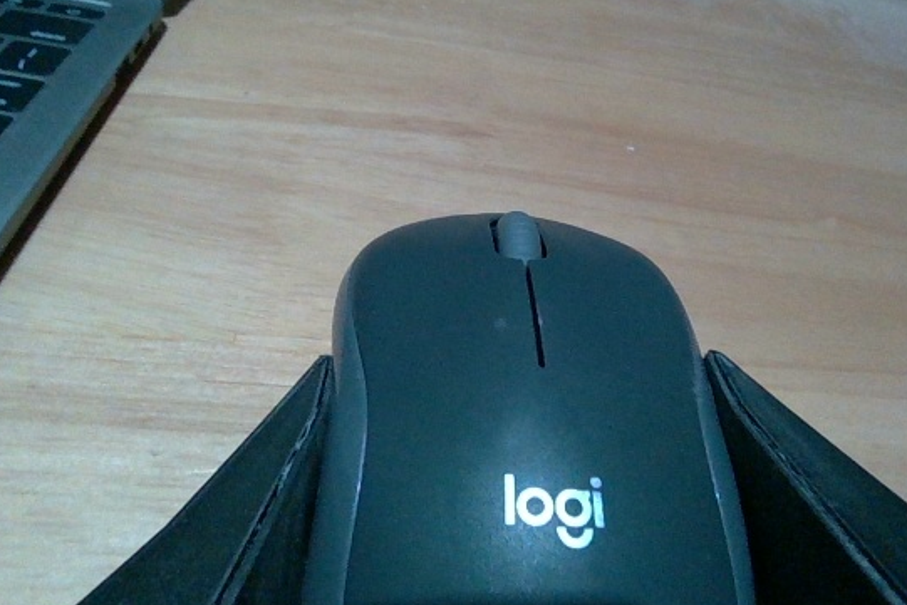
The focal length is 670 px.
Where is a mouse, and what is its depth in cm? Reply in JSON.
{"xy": [528, 466], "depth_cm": 7.7}
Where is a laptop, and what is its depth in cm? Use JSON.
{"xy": [14, 103], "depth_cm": 17.8}
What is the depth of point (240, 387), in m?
0.14
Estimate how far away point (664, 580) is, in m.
0.07
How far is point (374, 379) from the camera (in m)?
0.09
